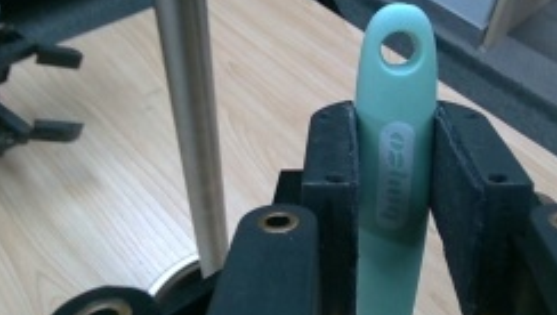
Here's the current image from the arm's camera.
Q1. Report the depth value at the point at (165, 227). I need it in millimetres. Leave out the unit.
A1. 478

Q2. The point at (23, 124) or the point at (400, 265), which one's closer?
A2. point at (400, 265)

Q3. If I drew a straight line from the point at (345, 122) to the point at (94, 7), how long would it be in millimetres? Leave out the unit.
A3. 1811

Q4. So how far away from us is the point at (462, 14) in this picture in millimetres? Leave out the unit.
A4. 1561

Q5. what's the real distance the point at (165, 227) to the point at (400, 265)
I need it in millimetres. Leave out the unit.
A5. 382

Q6. Guess how far the point at (345, 122) is from the lens. I need it in millimetres. Leave out the unit.
A6. 97

Q7. How far is the point at (441, 90) from me, looking through this camera in millimetres? Leave out the unit.
A7. 591

Q8. Estimate the camera's range to the point at (94, 7). I need it in millimetres. Leave out the unit.
A8. 1724

